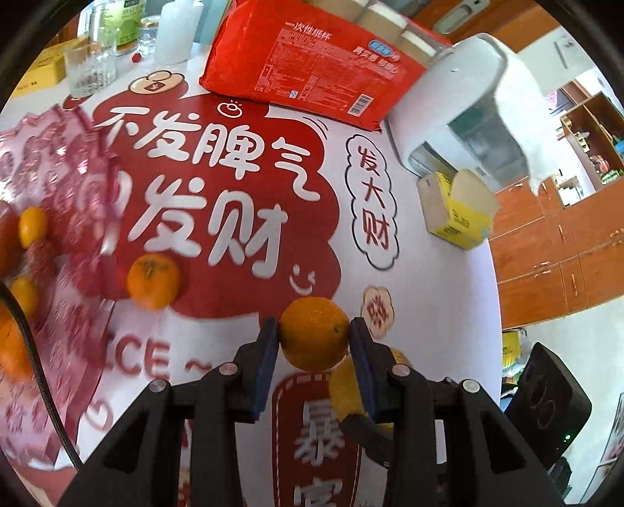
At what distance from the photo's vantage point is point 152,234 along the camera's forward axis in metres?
0.17

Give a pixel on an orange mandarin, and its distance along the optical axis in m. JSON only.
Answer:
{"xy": [314, 332], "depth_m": 0.106}

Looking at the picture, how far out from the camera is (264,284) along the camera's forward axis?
20.2cm

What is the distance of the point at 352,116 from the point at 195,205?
0.27 metres

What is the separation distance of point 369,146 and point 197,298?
0.33m

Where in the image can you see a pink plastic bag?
(59, 195)

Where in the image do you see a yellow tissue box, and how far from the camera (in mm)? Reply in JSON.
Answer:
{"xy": [456, 211], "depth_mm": 311}

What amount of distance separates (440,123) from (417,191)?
0.13 meters

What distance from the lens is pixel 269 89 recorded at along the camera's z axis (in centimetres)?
23.9

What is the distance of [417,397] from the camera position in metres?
0.06

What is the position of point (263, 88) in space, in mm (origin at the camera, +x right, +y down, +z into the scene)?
(-58, -218, 235)

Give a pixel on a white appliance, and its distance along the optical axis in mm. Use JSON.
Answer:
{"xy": [464, 101], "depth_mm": 217}

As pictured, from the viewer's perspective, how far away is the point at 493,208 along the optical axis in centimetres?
33.4

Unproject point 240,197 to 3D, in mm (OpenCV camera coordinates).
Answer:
(-66, -63, 214)

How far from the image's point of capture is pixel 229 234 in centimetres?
20.0

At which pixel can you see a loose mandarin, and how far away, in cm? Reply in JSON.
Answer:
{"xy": [153, 280], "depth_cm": 13.2}

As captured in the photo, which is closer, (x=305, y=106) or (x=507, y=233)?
(x=305, y=106)

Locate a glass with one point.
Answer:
(88,64)

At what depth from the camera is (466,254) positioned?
1.290 ft

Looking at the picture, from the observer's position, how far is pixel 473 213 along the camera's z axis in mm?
326

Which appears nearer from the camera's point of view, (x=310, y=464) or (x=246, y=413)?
(x=246, y=413)

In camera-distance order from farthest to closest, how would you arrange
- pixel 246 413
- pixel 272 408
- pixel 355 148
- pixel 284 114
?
pixel 355 148 → pixel 284 114 → pixel 272 408 → pixel 246 413

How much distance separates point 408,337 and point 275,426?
0.595ft
